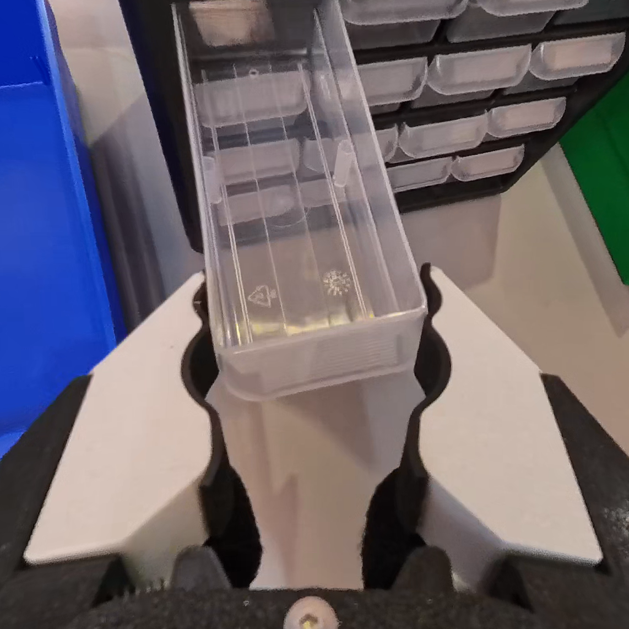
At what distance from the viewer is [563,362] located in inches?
13.74

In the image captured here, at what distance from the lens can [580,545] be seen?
0.201 feet

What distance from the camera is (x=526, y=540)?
0.203ft

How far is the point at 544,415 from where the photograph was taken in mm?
82

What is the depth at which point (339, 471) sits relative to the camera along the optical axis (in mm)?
302

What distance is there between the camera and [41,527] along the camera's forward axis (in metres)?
0.06

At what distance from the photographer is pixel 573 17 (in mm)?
218

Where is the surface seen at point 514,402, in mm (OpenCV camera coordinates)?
(38, 17, 85)

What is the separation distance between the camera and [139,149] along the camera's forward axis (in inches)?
13.65

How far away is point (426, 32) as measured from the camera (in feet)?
0.65

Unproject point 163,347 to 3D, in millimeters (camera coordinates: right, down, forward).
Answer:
(-34, 7, 99)

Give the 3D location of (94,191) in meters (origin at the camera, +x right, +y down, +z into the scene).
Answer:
(-0.148, -0.083, 0.300)

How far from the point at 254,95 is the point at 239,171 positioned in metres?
0.03

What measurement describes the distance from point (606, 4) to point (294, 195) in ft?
0.62
